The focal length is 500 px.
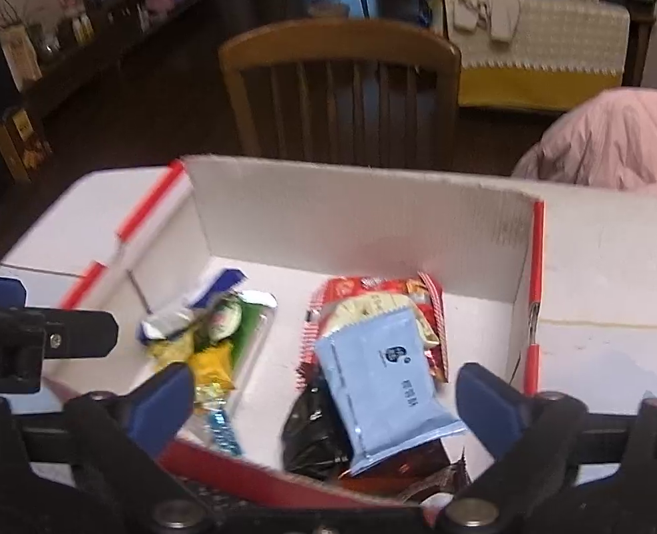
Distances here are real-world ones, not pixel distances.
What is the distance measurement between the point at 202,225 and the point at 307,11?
3224 millimetres

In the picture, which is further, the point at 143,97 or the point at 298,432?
the point at 143,97

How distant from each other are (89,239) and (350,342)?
14.00 inches

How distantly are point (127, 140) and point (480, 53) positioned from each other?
1612 mm

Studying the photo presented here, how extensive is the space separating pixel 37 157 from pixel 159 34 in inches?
70.88

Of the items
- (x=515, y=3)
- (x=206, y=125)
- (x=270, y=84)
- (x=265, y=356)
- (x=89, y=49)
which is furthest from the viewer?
(x=89, y=49)

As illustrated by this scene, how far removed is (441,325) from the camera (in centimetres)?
34.8

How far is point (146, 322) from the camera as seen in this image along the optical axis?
1.167 ft

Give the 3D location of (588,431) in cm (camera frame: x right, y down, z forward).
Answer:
(4.8, 3.1, 8.0)

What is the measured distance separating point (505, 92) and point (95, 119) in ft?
6.74

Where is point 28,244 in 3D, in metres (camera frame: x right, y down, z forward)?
(-0.348, -0.024, 0.503)

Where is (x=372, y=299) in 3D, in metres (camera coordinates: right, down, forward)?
(0.027, 0.020, 0.302)

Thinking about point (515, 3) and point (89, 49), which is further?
point (89, 49)

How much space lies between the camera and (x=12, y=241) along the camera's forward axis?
1717mm

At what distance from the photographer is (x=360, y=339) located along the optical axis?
0.911 feet

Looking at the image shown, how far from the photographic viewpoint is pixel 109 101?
8.354ft

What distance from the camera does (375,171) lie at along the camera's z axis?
0.34 m

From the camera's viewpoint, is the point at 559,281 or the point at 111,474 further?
the point at 559,281

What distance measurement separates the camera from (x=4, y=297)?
0.20m

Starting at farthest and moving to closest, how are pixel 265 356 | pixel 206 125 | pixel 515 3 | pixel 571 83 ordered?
pixel 206 125 > pixel 571 83 > pixel 515 3 > pixel 265 356

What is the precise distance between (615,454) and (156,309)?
1.163 ft

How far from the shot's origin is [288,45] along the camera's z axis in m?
0.85

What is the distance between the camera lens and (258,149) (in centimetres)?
99.8
